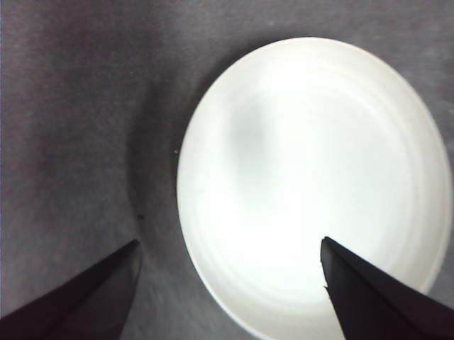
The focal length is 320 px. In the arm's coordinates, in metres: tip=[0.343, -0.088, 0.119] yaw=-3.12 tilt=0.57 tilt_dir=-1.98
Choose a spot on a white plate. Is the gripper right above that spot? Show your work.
White plate: pixel (312, 184)
Spot straight below the gripper: (201, 238)
Error right in the image ≈ 0.083 m
Error up in the image ≈ 0.037 m
Image right, in the arm's axes = (cos(yaw), sin(yaw)) = (cos(-3.12), sin(-3.12)) = (-1.000, -0.022)
Image up, in the arm's axes = (-sin(yaw), cos(yaw)) = (0.022, -1.000)
Move = error right * image right + error up * image up = 0.083 * (-1.000, -0.022) + 0.037 * (0.022, -1.000) = (-0.082, -0.039) m
New position = tip + move = (0.343, -0.088) + (-0.082, -0.039) = (0.261, -0.127) m
Length of the move = sqrt((-0.082)^2 + (-0.039)^2) = 0.091 m
Lined up (within 0.02 m)? 0.091 >= 0.02, so no
